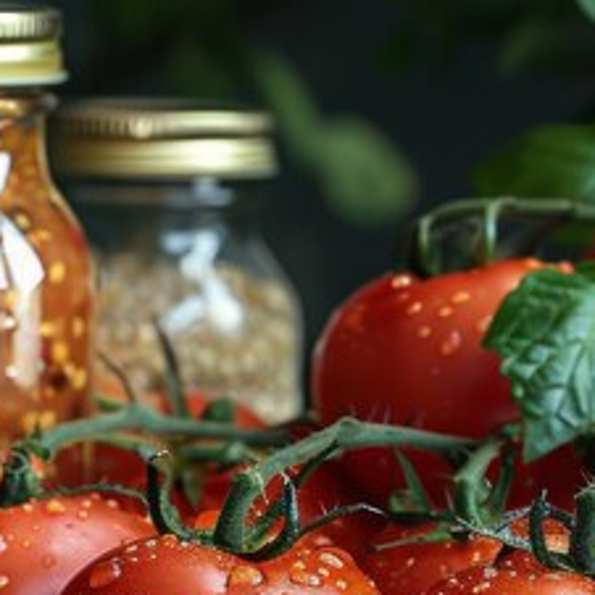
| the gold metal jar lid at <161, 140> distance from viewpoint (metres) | 0.96 |
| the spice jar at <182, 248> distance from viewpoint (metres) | 0.98 |
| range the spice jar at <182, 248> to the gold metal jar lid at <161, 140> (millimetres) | 35 |
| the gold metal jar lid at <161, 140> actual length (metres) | 0.05 |
